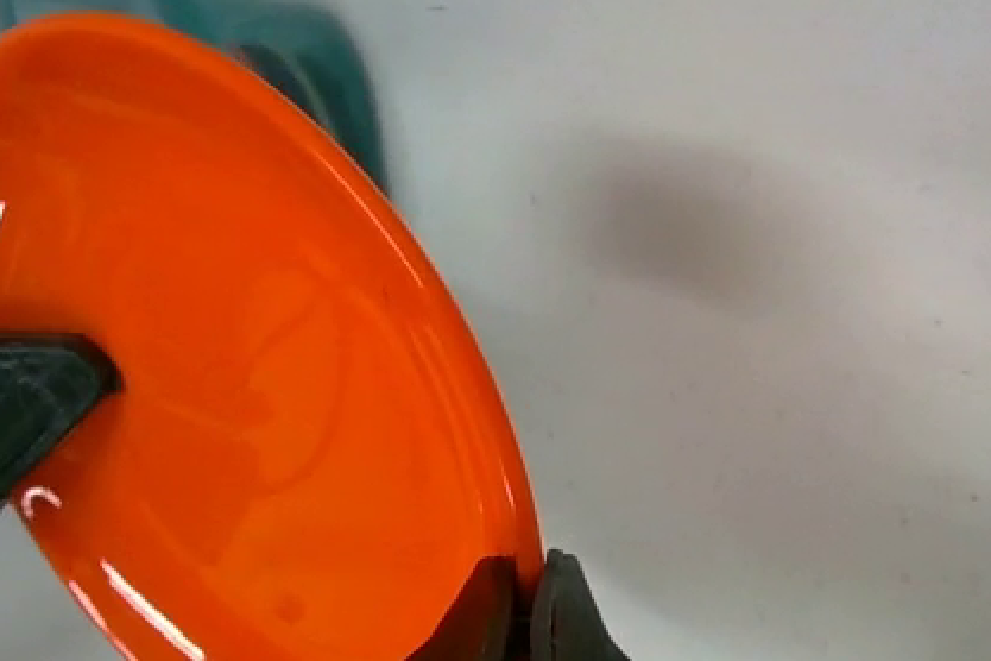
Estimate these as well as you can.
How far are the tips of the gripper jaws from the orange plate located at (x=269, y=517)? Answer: The fingertips are 7.4 centimetres from the orange plate located at (x=269, y=517).
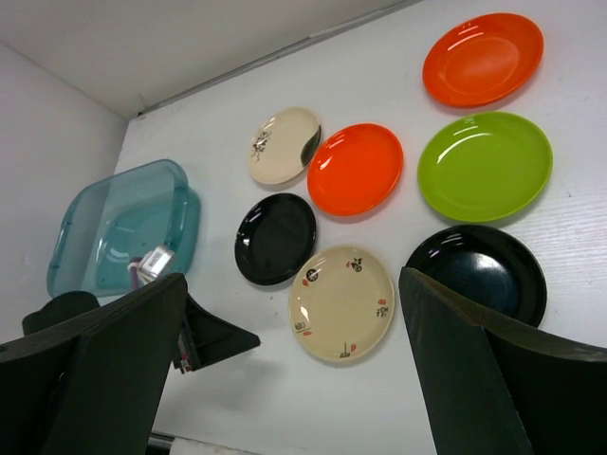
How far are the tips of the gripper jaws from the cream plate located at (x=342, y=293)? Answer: The fingertips are 36.3 centimetres from the cream plate located at (x=342, y=293).
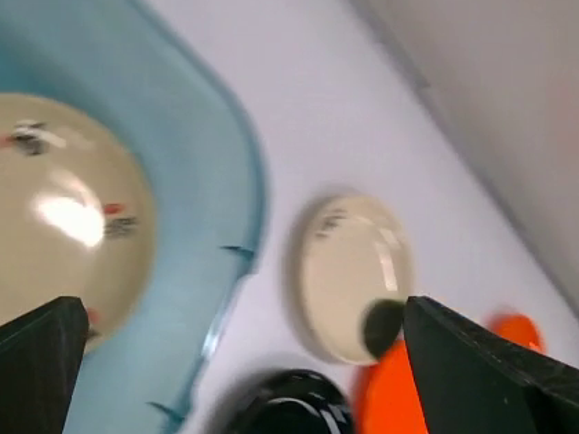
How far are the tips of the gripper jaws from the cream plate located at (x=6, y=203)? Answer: The fingertips are 20.9 centimetres from the cream plate located at (x=6, y=203).
